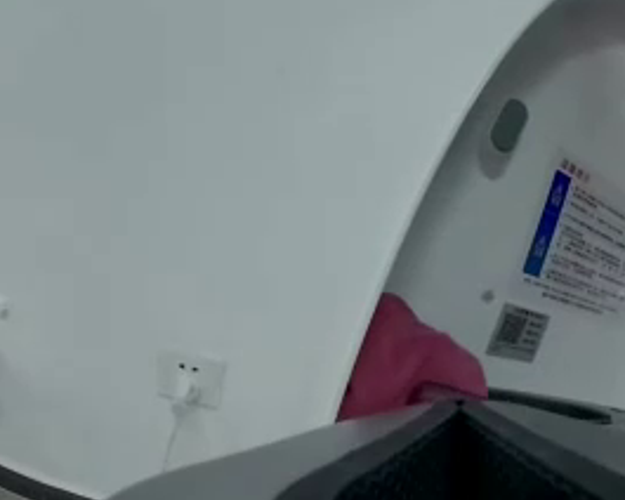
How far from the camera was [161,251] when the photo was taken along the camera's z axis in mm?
409

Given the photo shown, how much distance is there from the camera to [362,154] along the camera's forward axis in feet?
1.204

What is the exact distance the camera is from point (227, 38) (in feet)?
1.093

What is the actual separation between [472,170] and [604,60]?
15.6 centimetres

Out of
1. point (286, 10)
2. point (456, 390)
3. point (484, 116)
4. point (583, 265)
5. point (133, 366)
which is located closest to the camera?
point (456, 390)

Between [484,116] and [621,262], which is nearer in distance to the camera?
[484,116]

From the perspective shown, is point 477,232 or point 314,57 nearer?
point 477,232

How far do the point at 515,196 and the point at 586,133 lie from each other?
83 mm

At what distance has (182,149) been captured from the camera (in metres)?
0.372

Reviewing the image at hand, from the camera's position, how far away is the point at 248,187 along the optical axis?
38.4 cm

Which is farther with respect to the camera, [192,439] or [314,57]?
[192,439]

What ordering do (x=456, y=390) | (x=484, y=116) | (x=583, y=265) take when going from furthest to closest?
(x=583, y=265) > (x=484, y=116) > (x=456, y=390)

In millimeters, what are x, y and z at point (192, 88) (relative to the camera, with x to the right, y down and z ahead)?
(-126, -155, 352)

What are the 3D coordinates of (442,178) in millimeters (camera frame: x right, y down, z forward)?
(70, -41, 186)

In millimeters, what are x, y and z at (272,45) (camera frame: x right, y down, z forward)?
(-49, -196, 334)

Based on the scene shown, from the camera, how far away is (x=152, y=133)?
1.205 feet

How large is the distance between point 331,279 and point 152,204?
20.9 cm

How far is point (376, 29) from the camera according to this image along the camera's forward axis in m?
0.321

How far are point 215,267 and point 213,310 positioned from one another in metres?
0.053

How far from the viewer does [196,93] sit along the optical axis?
1.159ft

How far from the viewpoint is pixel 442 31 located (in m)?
0.315

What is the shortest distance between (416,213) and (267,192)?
22.5cm

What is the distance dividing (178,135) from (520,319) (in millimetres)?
358
